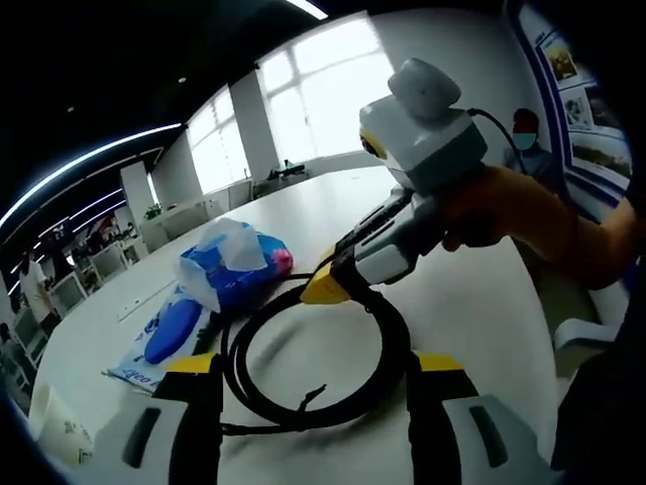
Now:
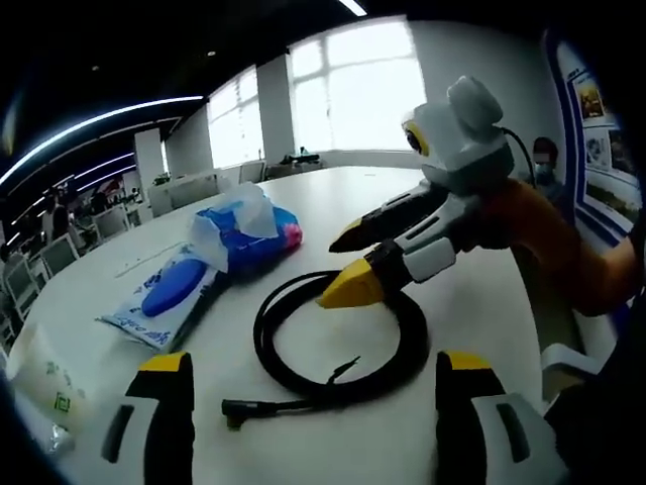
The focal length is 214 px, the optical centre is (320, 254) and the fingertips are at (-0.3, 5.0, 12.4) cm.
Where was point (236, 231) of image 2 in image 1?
[222, 267]
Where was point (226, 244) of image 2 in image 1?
[214, 284]
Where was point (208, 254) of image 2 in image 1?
[199, 294]
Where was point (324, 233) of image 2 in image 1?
[318, 249]
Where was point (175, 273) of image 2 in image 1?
[171, 316]
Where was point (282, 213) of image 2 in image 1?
[268, 240]
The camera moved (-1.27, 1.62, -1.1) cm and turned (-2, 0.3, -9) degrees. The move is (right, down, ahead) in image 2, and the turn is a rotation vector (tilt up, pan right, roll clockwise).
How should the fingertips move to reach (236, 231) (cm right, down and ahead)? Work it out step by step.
Match in image 1: (222, 267)
Lens distortion: too large to triangulate
Depth by eye ~ 22.4 cm
Right of the camera ~ -9.4 cm
Down from the camera ~ -2.6 cm
From the fingertips = (right, down, depth) - fingertips = (-9.4, -2.6, 22.4) - (-0.3, 5.0, 12.4) = (-9.1, -7.6, 10.0) cm
Between the fingers? no
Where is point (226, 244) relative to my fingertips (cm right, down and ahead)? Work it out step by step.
Match in image 1: (214, 284)
Lens distortion: too large to triangulate
Depth by eye ~ 20.9 cm
Right of the camera ~ -9.9 cm
Down from the camera ~ -1.1 cm
From the fingertips = (right, down, depth) - fingertips = (-9.9, -1.1, 20.9) - (-0.3, 5.0, 12.4) = (-9.6, -6.1, 8.5) cm
Between the fingers? no
